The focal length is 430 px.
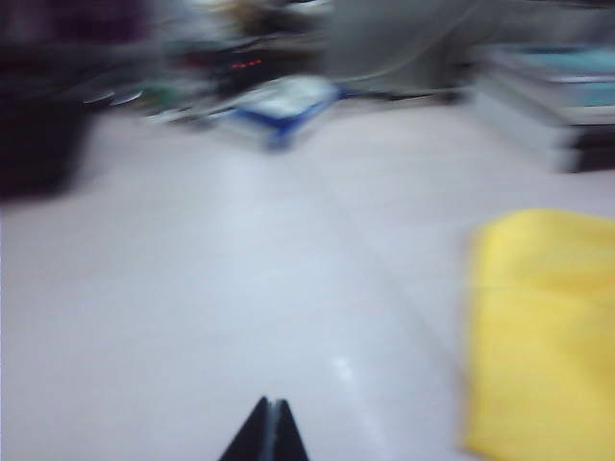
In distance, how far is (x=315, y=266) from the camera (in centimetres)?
35.4

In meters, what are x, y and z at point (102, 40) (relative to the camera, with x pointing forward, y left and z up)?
(0.523, 0.254, 0.228)

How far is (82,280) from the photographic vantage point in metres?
0.316

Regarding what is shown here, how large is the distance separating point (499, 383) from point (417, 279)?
10.3 centimetres

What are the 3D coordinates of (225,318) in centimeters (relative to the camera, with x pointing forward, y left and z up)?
(30.1, 6.2, -6.0)

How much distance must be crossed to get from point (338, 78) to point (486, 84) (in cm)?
22.1

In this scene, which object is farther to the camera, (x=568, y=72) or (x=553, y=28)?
(x=553, y=28)

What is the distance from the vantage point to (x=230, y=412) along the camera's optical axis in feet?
0.812

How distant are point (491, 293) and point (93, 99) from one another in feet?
1.680

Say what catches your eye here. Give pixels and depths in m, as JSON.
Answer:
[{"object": "rag", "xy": [544, 336], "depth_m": 0.305}]

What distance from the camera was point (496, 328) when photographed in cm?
30.8

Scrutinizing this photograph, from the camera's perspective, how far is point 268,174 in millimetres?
467

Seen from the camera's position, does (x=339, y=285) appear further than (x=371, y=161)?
No

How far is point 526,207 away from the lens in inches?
18.35

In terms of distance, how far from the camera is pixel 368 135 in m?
0.574

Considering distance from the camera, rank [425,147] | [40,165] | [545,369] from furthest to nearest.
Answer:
[425,147] > [40,165] > [545,369]

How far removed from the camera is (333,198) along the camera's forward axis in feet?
1.447

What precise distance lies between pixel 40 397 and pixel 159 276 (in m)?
0.109
